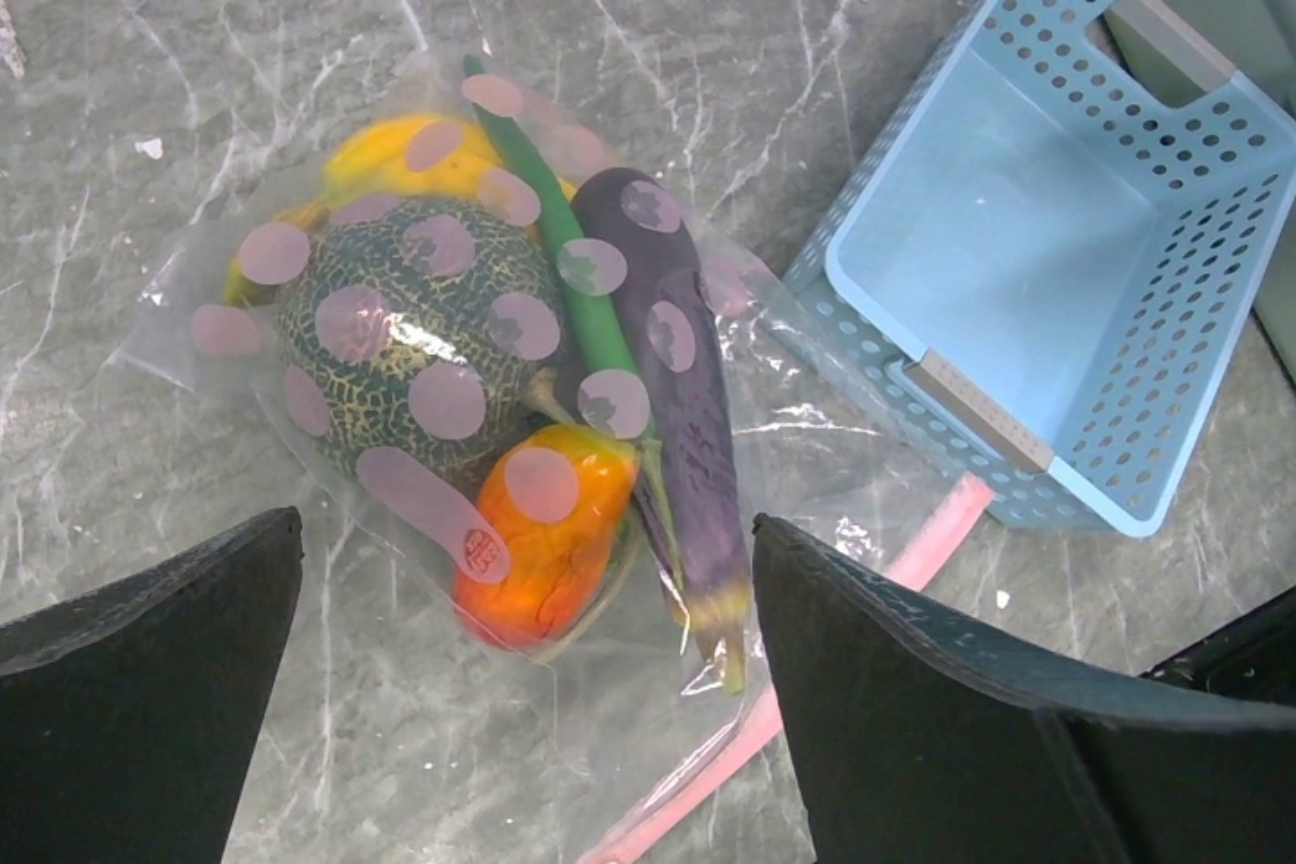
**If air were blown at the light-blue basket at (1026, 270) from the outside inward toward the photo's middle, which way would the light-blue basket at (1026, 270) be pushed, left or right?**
left

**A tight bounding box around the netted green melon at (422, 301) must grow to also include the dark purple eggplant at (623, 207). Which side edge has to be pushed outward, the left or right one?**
right

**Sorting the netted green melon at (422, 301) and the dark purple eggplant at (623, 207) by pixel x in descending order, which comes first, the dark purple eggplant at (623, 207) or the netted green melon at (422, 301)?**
the dark purple eggplant

